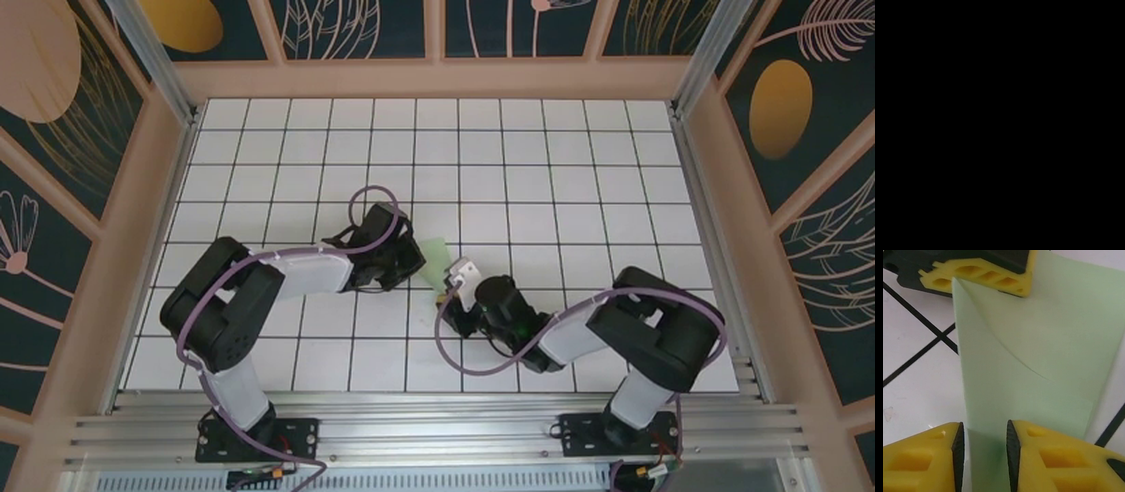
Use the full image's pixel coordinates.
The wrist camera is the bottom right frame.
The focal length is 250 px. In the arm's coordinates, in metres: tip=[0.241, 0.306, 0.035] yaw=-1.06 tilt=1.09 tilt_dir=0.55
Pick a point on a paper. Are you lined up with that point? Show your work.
Paper: pixel (1051, 346)
Going straight down, the gripper lands at: (991, 450)
Error right in the picture ≈ 0.036 m
Error up in the picture ≈ 0.053 m
Picture right, in the arm's axes = (cos(yaw), sin(yaw)) = (cos(-1.06), sin(-1.06)) = (0.489, -0.872)
Picture up, in the arm's axes = (-sin(yaw), cos(yaw)) = (0.872, 0.489)
Move = error right * picture right + error up * picture up = 0.036 * (0.489, -0.872) + 0.053 * (0.872, 0.489) = (0.064, -0.005) m
Goal = tip + move = (0.241, 0.306) + (0.064, -0.005) = (0.305, 0.301) m
Length of the move = sqrt(0.064^2 + (-0.005)^2) = 0.064 m
Lined up (within 0.02 m)? 0.064 >= 0.02, so no
